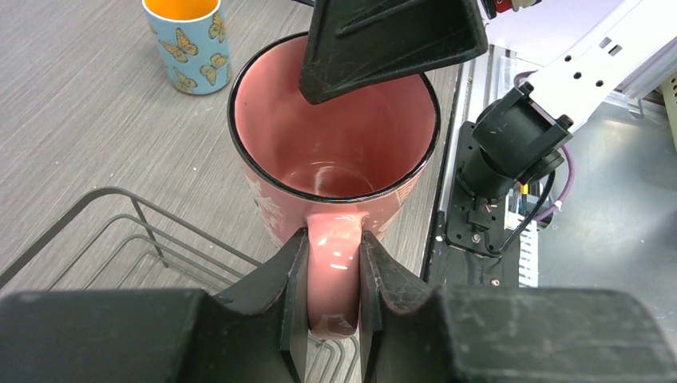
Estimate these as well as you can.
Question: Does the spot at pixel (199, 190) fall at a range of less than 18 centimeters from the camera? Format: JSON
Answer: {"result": false}

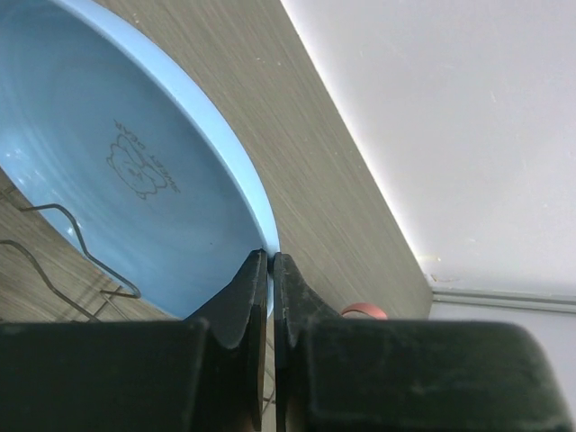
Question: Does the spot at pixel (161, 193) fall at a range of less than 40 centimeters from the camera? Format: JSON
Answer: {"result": true}

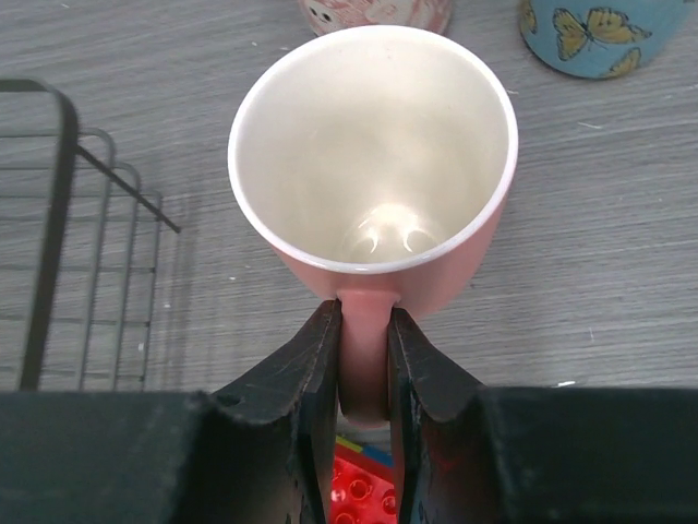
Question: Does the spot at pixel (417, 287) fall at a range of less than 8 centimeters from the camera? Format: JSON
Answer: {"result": false}

